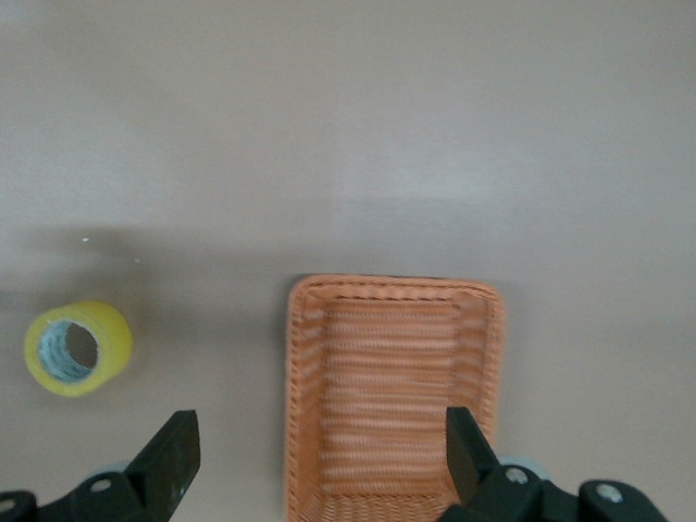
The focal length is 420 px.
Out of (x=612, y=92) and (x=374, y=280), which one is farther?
(x=612, y=92)

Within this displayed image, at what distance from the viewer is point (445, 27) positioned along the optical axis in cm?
50.5

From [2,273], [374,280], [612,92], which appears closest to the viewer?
[374,280]

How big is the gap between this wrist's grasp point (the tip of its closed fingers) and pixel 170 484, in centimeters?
5.9

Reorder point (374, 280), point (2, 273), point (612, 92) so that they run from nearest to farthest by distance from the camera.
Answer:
1. point (374, 280)
2. point (612, 92)
3. point (2, 273)

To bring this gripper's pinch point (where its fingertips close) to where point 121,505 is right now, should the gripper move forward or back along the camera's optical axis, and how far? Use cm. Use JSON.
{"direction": "back", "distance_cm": 6.9}

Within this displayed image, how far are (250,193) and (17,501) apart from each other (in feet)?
1.504

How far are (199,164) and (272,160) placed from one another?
9.2 cm

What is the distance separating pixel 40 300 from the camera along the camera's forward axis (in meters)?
0.550

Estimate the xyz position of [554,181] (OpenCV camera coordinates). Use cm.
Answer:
(25.3, -10.2, 52.1)

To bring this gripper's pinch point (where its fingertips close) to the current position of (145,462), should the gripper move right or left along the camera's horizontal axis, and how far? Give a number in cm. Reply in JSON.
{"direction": "left", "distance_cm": 4.6}

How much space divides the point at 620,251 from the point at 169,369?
0.603 meters

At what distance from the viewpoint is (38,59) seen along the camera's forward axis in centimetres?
51.6

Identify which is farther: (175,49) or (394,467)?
(394,467)

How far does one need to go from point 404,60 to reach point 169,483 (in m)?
0.510

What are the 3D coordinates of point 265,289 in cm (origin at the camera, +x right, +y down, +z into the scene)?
(-10.9, 3.5, 54.1)

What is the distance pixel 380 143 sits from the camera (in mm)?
520

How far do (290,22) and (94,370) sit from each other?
0.479 metres

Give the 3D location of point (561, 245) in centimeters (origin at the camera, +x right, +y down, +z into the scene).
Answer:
(26.7, -2.2, 52.9)

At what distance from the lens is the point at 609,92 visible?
509 mm

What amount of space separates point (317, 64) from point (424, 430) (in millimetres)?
485

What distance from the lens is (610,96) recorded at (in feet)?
1.672

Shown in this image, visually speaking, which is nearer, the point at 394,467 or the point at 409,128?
the point at 409,128

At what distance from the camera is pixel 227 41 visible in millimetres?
510

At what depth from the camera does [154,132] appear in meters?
0.523

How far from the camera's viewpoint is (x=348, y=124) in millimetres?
518

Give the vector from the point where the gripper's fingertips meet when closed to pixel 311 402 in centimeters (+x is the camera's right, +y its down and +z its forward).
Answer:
(-3.9, 11.9, 37.1)
